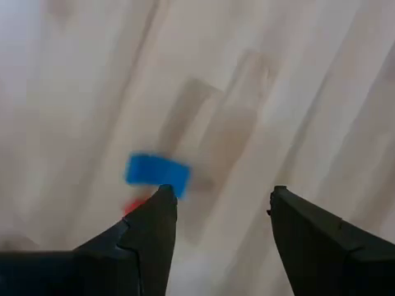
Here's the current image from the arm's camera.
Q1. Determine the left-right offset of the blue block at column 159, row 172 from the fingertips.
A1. left 5.2 cm

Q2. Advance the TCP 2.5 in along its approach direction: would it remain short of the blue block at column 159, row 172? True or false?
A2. true

